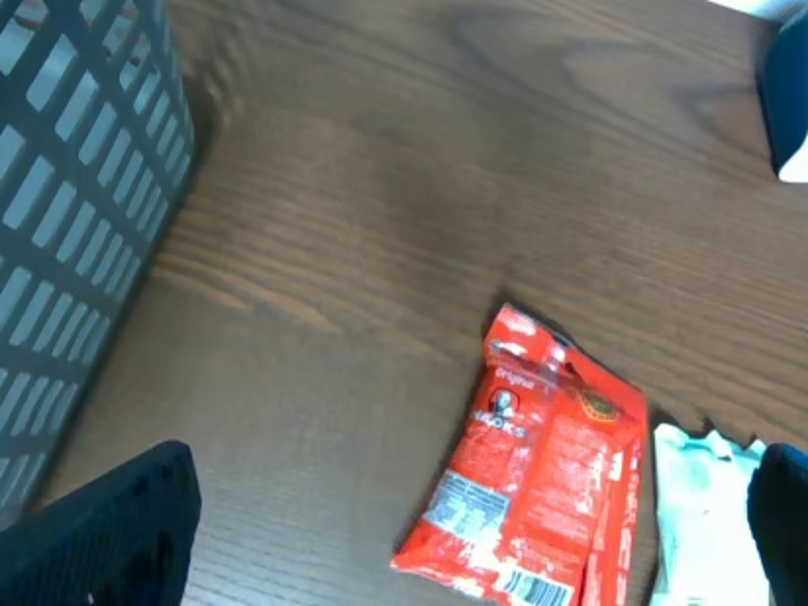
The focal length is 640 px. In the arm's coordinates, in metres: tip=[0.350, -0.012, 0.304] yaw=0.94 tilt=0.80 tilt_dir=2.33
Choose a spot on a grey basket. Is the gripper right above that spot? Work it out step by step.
Grey basket: pixel (18, 134)
Where the gripper would land: (374, 472)
Gap right in the image ≈ -0.130 m
Gap up in the image ≈ 0.104 m
Image right, in the arm's axes = (cos(yaw), sin(yaw)) = (cos(0.94), sin(0.94)) = (0.590, 0.808)
Image up, in the arm's axes = (-sin(yaw), cos(yaw)) = (-0.808, 0.590)
Move = gap right × image right + gap up × image up = -0.130 × (0.590, 0.808) + 0.104 × (-0.808, 0.590) = (-0.161, -0.044) m
New position = tip + move = (0.350, -0.012) + (-0.161, -0.044) = (0.189, -0.056) m
Length of the move = √((-0.161)² + (-0.044)²) = 0.167 m
Lined up (within 0.02 m)? 0.167 ≥ 0.02, so no
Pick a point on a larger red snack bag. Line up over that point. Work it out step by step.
Larger red snack bag: pixel (524, 534)
Where the gripper would land: (374, 472)
Gap right in the image ≈ 0.085 m
Gap up in the image ≈ -0.033 m
Image right, in the arm's axes = (cos(yaw), sin(yaw)) = (cos(0.94), sin(0.94)) = (0.590, 0.808)
Image up, in the arm's axes = (-sin(yaw), cos(yaw)) = (-0.808, 0.590)
Move = gap right × image right + gap up × image up = 0.085 × (0.590, 0.808) + (-0.033) × (-0.808, 0.590) = (0.077, 0.049) m
New position = tip + move = (0.350, -0.012) + (0.077, 0.049) = (0.427, 0.037) m
Length of the move = √(0.077² + 0.049²) = 0.091 m
Lined up before moving (within 0.02 m)? 0.091 ≥ 0.02, so no
